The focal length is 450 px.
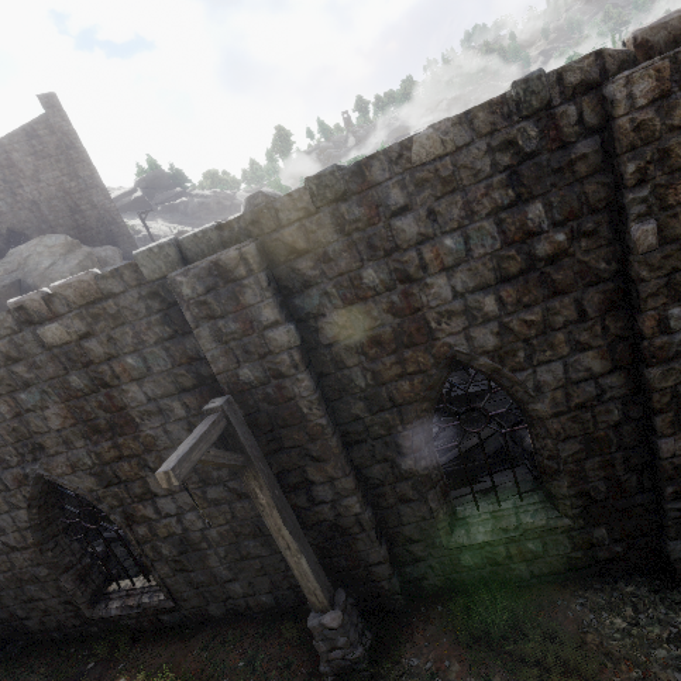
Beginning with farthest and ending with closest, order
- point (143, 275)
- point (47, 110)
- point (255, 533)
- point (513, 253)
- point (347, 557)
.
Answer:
point (47, 110) > point (255, 533) > point (347, 557) > point (143, 275) > point (513, 253)

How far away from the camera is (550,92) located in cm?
490

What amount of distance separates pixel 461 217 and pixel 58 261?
3557 centimetres

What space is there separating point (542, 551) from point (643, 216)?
206 inches

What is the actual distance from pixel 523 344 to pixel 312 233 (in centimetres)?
312

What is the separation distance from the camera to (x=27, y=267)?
34.5 m

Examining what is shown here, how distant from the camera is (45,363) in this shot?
749 centimetres

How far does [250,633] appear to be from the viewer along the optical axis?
8.19 m

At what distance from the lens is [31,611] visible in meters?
9.66

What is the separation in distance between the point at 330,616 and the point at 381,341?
4113 millimetres

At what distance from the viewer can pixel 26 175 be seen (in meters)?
38.3

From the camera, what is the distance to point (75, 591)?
30.0ft

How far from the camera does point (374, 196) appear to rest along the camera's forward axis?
562 centimetres

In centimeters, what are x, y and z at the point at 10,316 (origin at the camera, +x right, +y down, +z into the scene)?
(-488, -32, 734)

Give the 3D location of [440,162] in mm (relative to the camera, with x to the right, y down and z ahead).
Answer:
(1196, -2055, 5351)

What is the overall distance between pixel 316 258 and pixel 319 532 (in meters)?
4.33

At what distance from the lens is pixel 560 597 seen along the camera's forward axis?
262 inches

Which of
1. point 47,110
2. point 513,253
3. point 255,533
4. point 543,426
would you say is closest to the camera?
point 513,253

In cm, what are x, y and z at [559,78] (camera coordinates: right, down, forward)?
(236, -279, 484)

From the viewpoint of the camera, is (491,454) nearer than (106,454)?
No

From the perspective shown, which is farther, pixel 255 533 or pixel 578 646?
pixel 255 533

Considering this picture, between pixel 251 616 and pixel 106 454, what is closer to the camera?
pixel 106 454

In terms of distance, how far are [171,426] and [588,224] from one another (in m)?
6.67
